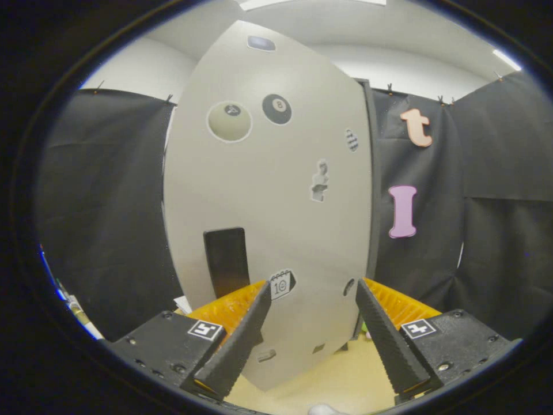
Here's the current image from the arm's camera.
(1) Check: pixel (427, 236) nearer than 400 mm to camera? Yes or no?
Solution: no
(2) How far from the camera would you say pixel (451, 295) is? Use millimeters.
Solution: I'd say 689 mm.
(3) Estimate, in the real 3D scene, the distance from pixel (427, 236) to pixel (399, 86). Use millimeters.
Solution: roughly 1127 mm
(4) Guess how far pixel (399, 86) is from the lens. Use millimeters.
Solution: Pixel (399, 86) sits about 789 mm away.
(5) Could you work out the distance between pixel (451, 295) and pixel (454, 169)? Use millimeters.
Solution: About 962 mm, straight-line.
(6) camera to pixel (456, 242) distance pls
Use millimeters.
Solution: Approximately 723 mm.
